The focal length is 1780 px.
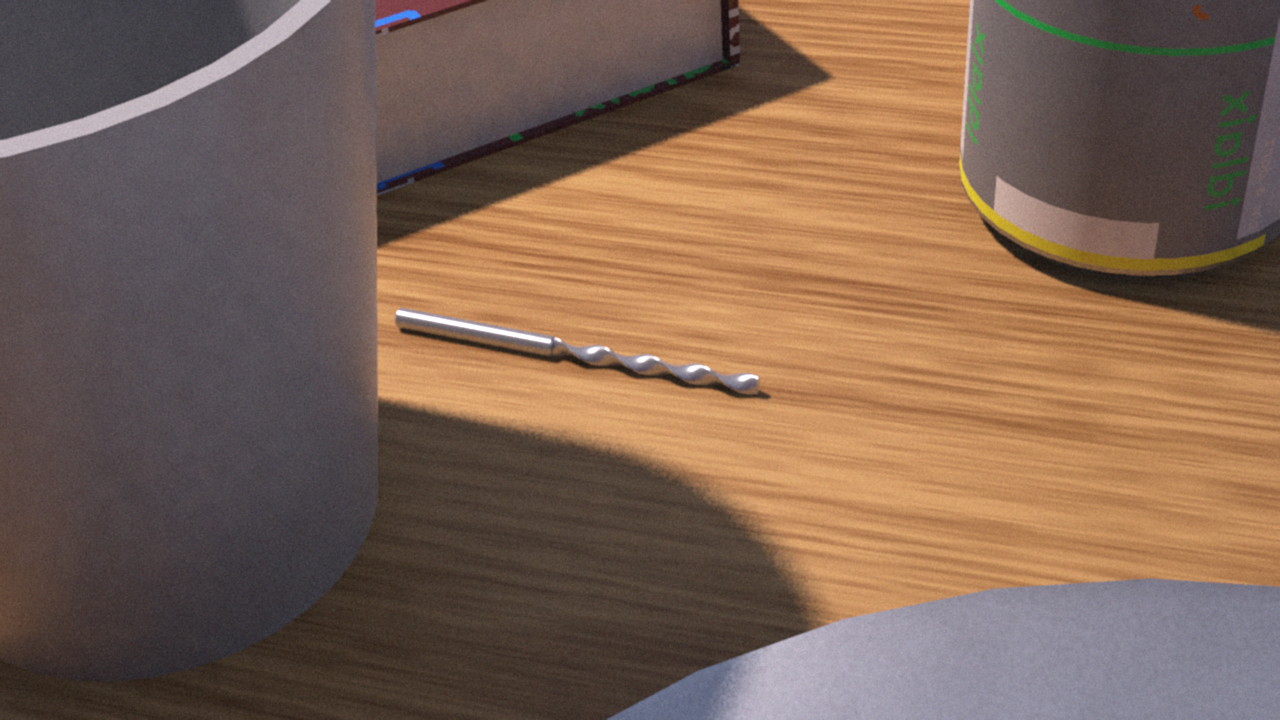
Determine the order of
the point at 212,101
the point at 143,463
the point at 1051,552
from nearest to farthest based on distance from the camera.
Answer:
1. the point at 212,101
2. the point at 143,463
3. the point at 1051,552

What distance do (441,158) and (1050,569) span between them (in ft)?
0.431

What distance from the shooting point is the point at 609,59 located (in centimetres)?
31.1

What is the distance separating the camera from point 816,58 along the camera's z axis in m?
0.324

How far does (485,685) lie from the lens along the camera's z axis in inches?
8.55

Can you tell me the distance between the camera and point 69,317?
0.572 feet

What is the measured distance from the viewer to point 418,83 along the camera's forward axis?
0.293 m

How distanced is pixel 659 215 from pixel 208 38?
0.085m

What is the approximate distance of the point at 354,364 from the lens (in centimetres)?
21.4

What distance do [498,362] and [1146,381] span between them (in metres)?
0.094

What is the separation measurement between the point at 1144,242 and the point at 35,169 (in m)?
0.162

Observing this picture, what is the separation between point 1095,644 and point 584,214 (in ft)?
0.406

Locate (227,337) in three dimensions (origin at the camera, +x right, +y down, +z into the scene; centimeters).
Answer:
(-4.4, -0.2, 18.8)

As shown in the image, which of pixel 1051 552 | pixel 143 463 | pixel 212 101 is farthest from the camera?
pixel 1051 552

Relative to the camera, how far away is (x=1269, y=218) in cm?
26.3

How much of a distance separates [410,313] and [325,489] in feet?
0.184

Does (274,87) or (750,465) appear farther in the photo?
(750,465)

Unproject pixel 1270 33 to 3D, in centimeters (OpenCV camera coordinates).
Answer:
(8.5, -4.4, 23.9)

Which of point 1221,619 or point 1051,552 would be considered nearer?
point 1221,619

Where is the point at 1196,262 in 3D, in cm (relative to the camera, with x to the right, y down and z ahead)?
(8.2, -1.4, 26.2)

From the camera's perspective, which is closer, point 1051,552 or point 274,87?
point 274,87

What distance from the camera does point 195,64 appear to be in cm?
23.6

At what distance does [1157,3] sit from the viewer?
0.772ft
